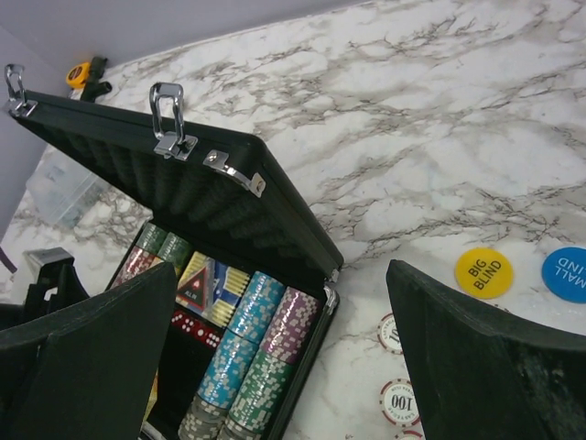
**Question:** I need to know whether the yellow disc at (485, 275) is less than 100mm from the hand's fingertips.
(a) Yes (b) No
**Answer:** (b)

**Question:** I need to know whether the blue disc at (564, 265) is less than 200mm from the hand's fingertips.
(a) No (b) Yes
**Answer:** (a)

